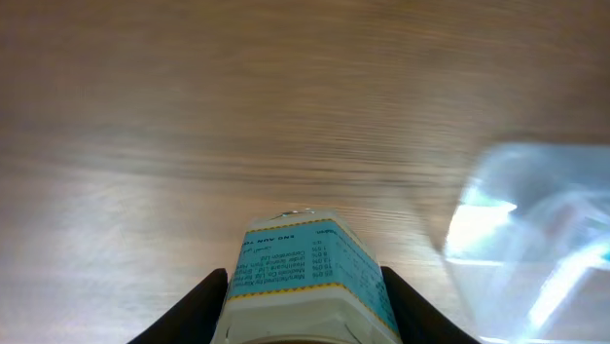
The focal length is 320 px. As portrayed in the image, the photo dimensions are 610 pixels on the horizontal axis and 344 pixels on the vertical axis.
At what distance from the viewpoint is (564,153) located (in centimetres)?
21.6

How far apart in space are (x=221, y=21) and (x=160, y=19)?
33 millimetres

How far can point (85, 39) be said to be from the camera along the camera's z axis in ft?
0.57

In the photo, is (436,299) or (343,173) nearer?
(343,173)

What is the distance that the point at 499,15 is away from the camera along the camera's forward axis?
17.3 centimetres

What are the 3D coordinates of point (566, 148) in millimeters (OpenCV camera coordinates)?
(179, -16, 214)

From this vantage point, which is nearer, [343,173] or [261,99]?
[261,99]

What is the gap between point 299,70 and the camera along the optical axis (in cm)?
18.5

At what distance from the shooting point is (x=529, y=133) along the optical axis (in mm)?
207

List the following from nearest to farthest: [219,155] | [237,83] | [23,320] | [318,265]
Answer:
1. [318,265]
2. [237,83]
3. [219,155]
4. [23,320]

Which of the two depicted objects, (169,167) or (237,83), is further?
(169,167)

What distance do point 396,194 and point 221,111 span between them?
0.441ft

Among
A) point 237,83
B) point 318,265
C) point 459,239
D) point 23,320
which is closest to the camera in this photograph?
point 318,265

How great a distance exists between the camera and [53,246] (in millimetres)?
246

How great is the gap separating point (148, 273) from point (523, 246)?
312mm

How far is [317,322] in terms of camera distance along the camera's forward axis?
0.06 m

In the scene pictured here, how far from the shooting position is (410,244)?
25.4 cm

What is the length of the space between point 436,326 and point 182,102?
182mm

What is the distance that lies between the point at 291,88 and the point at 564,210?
0.23 metres

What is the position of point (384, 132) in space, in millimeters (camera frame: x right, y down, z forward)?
(52, -26, 206)

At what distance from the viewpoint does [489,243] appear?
0.26m

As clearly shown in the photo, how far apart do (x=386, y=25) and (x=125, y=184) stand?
0.20 meters

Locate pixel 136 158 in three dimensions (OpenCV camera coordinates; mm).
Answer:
(-112, -9, 210)
